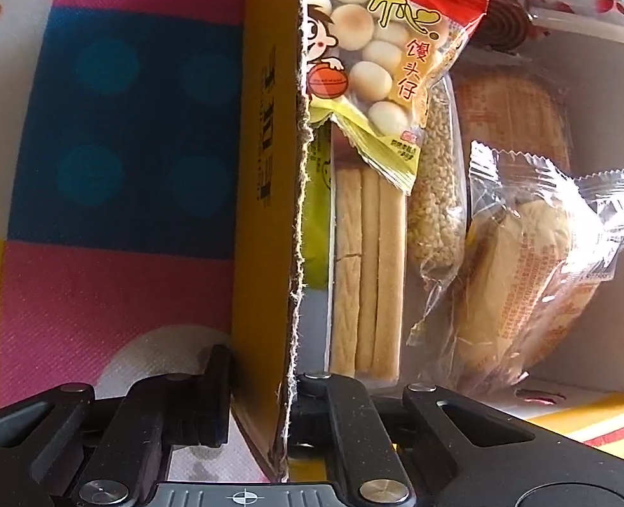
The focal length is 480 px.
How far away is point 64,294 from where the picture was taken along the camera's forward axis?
14.4cm

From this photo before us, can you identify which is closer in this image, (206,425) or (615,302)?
(206,425)

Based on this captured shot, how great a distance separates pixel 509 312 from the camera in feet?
0.460

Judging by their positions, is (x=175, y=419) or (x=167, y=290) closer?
(x=175, y=419)

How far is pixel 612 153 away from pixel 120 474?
0.660 feet

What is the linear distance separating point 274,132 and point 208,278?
0.072 m

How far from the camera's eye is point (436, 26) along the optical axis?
0.127m

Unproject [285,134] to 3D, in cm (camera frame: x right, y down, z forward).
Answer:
(-0.5, -2.5, 9.8)

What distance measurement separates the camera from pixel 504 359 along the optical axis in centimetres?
14.8

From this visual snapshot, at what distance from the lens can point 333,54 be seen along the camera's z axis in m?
0.122

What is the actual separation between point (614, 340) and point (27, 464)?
0.649 feet

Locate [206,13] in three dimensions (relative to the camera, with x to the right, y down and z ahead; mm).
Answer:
(-40, -96, 168)

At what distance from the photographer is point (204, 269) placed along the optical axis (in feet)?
0.530

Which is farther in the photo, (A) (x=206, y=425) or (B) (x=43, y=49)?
(B) (x=43, y=49)

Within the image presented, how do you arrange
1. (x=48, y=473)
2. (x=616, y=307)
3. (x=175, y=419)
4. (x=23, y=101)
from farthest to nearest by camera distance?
(x=616, y=307) > (x=23, y=101) > (x=175, y=419) > (x=48, y=473)

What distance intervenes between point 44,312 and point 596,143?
0.738 ft

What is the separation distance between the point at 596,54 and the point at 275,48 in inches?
5.96

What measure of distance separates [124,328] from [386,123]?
0.107 meters

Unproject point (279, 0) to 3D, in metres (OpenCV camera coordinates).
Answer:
(-0.006, -0.063, 0.106)

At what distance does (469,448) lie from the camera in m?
0.070

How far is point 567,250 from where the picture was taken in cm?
13.0

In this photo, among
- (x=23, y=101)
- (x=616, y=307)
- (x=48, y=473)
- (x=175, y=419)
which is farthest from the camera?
(x=616, y=307)

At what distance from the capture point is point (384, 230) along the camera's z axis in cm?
13.3
